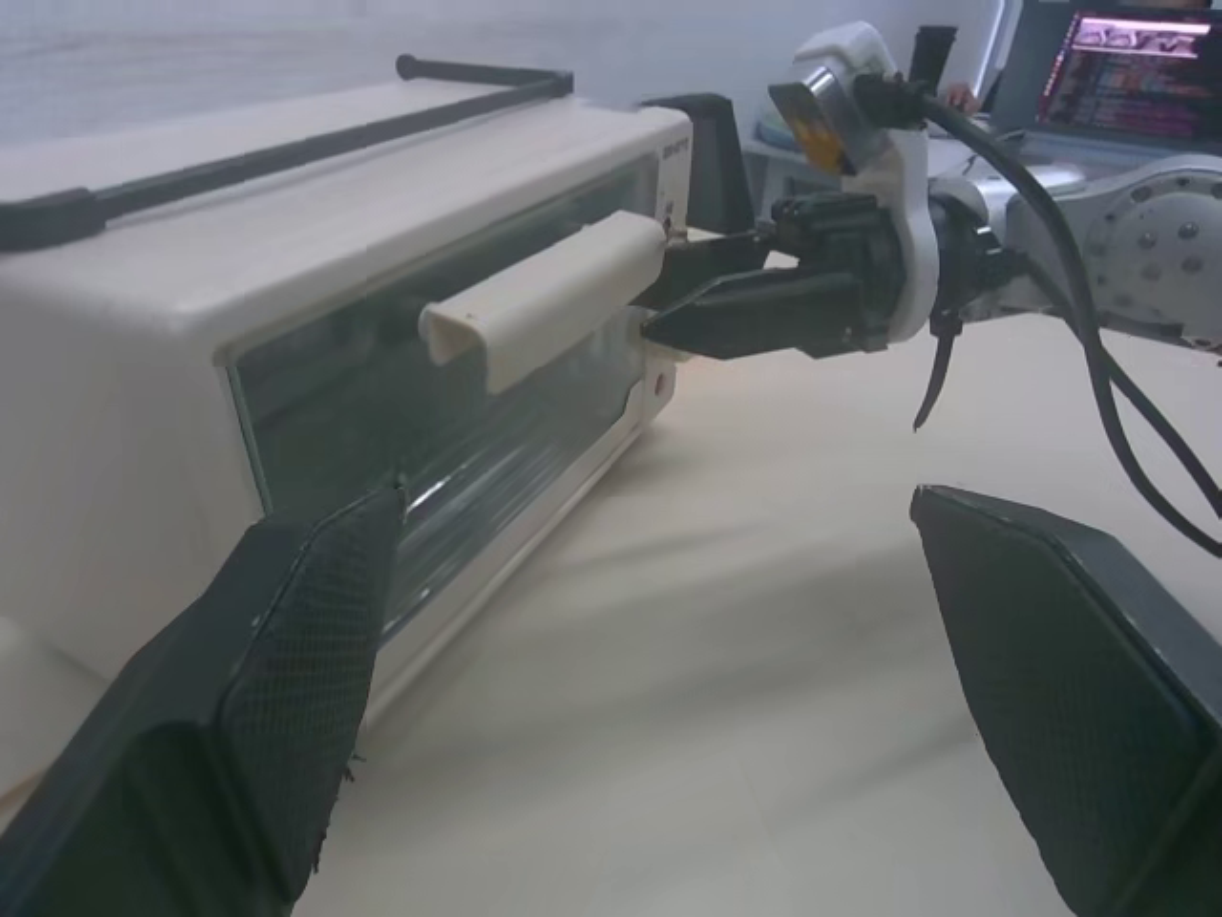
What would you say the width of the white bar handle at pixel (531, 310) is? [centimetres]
3.0
